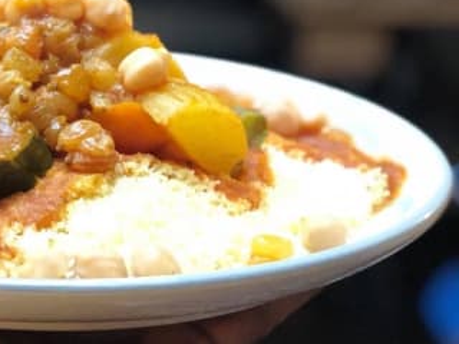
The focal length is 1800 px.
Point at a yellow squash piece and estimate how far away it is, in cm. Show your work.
Pixel: (198, 125)
Edge pixels: (154, 89), (240, 161)
Size in pixels = √((240 − 154)² + (161 − 89)²) = 112 px
Physical size ≈ 3.9 cm
Depth = focal length × physical size / size in pixels = 1800 × 3.9 / 112 = 62.7 cm
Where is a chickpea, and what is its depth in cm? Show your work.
Pixel: (144, 69)
Edge pixels: (122, 82), (167, 56)
Size in pixels = √((167 − 122)² + (82 − 56)²) = 52 px
Physical size ≈ 1.8 cm
Depth = focal length × physical size / size in pixels = 1800 × 1.8 / 52 = 62.3 cm
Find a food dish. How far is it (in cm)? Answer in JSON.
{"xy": [20, 177], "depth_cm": 59.6}
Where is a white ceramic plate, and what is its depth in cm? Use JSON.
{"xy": [65, 294], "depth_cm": 52.3}
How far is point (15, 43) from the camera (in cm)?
63.9
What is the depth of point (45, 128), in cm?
62.4
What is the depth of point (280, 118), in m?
0.702
